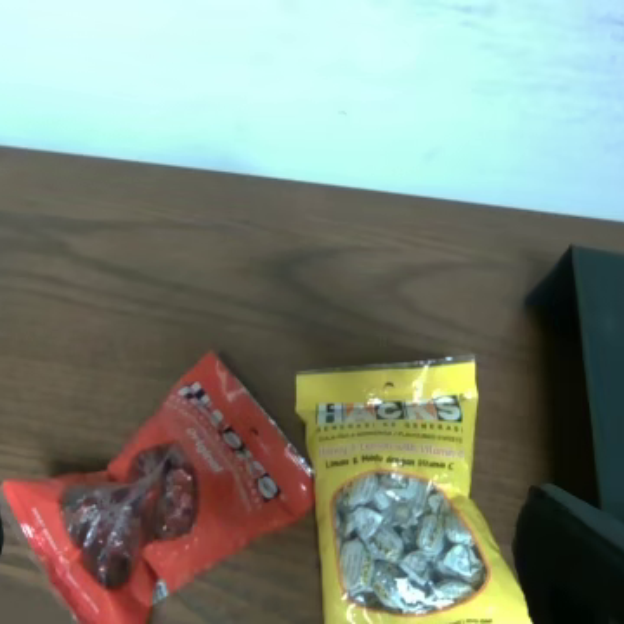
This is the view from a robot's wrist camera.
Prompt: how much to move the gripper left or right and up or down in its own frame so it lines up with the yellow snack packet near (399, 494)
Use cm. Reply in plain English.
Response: The sideways and vertical offset from the gripper's axis to the yellow snack packet near (399, 494) is 8.4 centimeters to the right and 16.2 centimeters down.

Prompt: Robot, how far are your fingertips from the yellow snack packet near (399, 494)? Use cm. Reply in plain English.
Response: The distance separating the yellow snack packet near (399, 494) from the fingertips is 25.0 centimeters.

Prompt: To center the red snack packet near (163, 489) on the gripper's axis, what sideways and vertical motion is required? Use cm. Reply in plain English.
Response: The sideways and vertical offset from the gripper's axis to the red snack packet near (163, 489) is 4.9 centimeters to the left and 15.1 centimeters down.

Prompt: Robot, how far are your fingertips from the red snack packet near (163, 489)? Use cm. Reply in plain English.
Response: The distance separating the red snack packet near (163, 489) from the fingertips is 22.8 centimeters.

